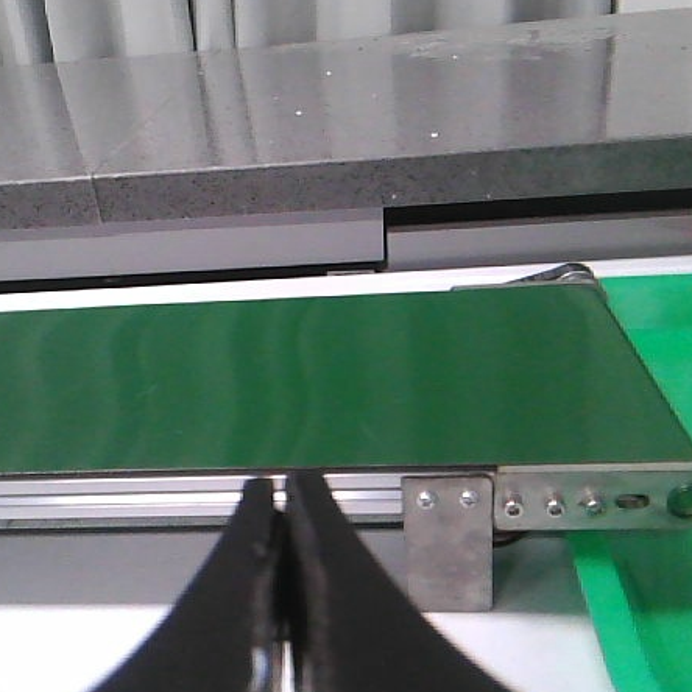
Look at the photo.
Prompt: How much left-right adjustment before the fingers are lined up with the green tray near [684, 605]? Round it.
Response: 0.16 m right, more or less.

Prompt: sideways move needed to align with the green conveyor belt near [516, 373]? Round it.
Response: Approximately 0.11 m right.

Prompt: Please report the distance between the lens and the green conveyor belt near [516, 373]. Round it.
Response: Depth: 0.34 m.

Prompt: Along the gripper's pointing direction, would the green tray near [684, 605] lie beyond a 0.2 m advance?
Response: No

Prompt: The green tray near [684, 605] relative to the end effector axis, up/down, as seen from the wrist camera? Round it.
Response: Just 0.14 m down.

